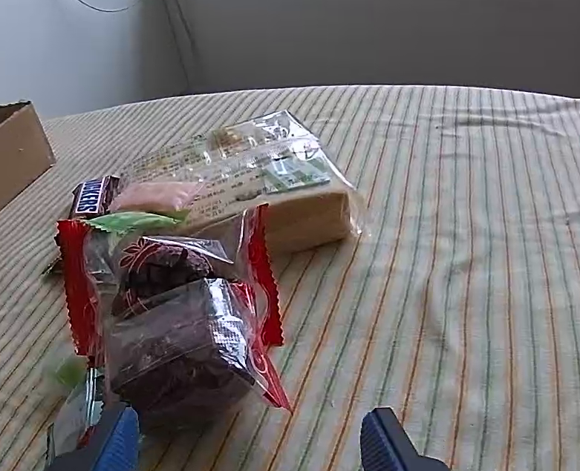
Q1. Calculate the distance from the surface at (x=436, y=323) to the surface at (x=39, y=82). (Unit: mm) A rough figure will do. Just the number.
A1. 603

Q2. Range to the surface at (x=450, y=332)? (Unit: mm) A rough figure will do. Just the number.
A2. 164

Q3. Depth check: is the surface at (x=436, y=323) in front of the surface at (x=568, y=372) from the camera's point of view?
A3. No.

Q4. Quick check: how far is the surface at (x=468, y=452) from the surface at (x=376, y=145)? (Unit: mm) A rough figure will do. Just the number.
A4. 211

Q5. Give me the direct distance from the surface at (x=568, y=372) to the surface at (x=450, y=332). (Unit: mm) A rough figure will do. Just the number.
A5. 49

